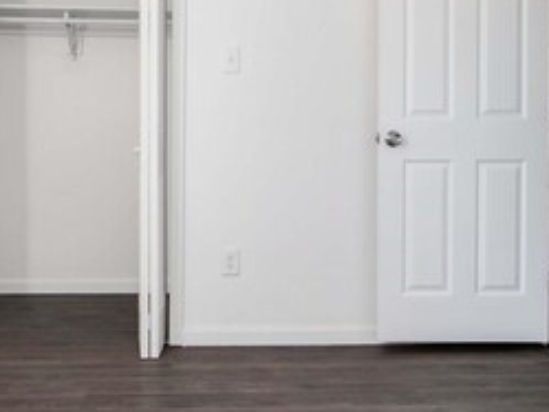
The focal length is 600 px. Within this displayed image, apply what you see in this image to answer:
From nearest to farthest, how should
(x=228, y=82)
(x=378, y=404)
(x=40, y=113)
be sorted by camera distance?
(x=378, y=404)
(x=228, y=82)
(x=40, y=113)

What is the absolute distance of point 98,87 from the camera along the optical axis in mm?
3605

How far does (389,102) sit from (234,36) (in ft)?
2.53

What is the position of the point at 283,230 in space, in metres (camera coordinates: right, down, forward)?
(0.02, 0.11, 2.89)

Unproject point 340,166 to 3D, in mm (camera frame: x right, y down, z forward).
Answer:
(295, -198, 2892)

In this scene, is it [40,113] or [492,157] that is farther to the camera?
[40,113]

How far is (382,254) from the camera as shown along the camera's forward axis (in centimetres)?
285

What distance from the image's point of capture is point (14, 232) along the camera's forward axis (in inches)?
143

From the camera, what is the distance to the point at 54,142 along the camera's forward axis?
361 cm

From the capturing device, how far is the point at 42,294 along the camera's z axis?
143 inches

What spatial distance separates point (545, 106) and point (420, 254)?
0.88 metres

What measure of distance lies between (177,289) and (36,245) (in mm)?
1323

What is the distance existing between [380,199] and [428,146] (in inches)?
12.7

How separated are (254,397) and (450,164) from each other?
4.48 feet

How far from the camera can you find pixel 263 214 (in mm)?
2868

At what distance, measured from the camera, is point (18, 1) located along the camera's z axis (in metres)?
3.44

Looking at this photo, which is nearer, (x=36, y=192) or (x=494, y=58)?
(x=494, y=58)

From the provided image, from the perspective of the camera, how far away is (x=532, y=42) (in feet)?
9.24

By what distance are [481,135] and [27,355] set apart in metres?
2.26

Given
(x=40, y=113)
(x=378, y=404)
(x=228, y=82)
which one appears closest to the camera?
(x=378, y=404)

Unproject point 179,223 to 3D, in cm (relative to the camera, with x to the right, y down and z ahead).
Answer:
(-46, 8, 282)

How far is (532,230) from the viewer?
292cm

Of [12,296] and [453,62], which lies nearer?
[453,62]
